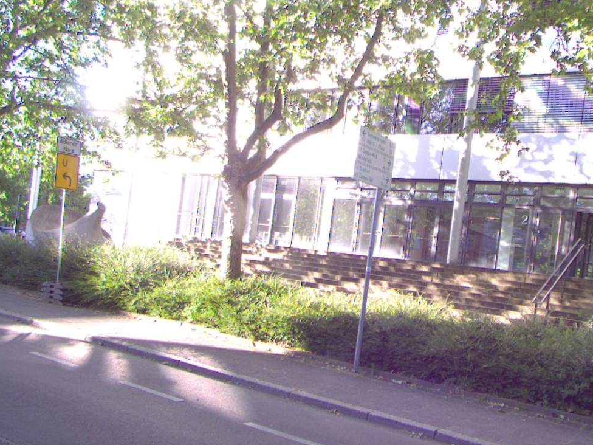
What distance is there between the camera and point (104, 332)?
10535 millimetres

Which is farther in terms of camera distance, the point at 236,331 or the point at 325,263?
the point at 325,263

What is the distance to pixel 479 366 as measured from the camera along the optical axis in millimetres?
8279

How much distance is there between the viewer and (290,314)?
1037 centimetres

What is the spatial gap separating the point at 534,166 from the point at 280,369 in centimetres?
1512

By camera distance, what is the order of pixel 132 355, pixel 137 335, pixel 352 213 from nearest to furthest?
1. pixel 132 355
2. pixel 137 335
3. pixel 352 213

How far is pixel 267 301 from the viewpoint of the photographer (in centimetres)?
1112

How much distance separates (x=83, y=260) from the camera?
561 inches

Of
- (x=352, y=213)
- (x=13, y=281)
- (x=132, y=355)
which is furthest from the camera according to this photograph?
(x=352, y=213)

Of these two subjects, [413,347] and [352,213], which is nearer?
[413,347]

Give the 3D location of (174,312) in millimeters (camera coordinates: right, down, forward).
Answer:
(-2391, 1743, 12127)

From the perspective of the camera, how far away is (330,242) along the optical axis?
25.9m

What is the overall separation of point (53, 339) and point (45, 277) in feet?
16.5

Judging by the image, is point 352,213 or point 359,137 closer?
point 359,137

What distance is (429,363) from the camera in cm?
863

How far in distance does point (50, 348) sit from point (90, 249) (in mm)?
6735

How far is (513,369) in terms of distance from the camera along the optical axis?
7860 millimetres

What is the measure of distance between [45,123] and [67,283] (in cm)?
866

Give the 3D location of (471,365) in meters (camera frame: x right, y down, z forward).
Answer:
(2.51, 1.97, 8.27)

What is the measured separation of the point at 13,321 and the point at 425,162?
16.1 m

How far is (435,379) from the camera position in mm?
8590

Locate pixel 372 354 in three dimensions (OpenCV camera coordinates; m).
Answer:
(1.19, 2.00, 9.24)

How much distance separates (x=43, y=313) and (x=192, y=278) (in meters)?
2.91
